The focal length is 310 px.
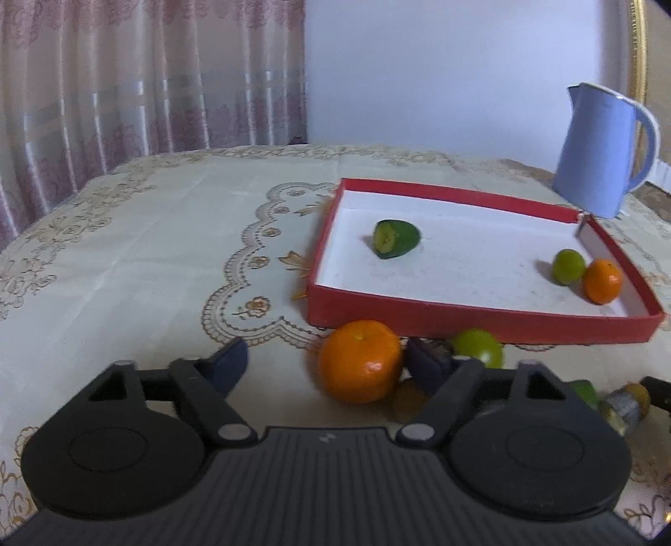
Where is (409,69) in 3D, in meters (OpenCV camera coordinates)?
(0.292, -0.708, 0.935)

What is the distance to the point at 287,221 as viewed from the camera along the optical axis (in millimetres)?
315

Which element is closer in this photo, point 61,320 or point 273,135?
point 61,320

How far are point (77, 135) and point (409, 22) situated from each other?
1.090 metres

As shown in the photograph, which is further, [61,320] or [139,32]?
[139,32]

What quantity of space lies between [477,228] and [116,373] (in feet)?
1.077

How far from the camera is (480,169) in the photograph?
513 mm

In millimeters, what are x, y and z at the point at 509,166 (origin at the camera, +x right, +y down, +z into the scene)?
(377, -206, 547)

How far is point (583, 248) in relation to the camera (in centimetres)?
28.0

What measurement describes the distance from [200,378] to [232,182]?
1.221 feet

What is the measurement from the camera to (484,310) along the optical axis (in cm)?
16.2

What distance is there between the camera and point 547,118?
80.3 centimetres

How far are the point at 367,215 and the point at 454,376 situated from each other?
25.1 cm

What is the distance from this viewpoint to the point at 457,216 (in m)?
0.319

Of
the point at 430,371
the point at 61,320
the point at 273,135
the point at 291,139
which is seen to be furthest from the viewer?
the point at 291,139

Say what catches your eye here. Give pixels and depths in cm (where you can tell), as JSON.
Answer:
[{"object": "red tray", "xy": [461, 321], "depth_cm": 17.0}, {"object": "green round fruit", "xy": [567, 267], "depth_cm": 21.8}, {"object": "blue electric kettle", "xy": [604, 151]}, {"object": "small orange", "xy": [603, 280]}]

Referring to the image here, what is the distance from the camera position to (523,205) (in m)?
0.303

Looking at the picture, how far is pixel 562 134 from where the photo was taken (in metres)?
0.805
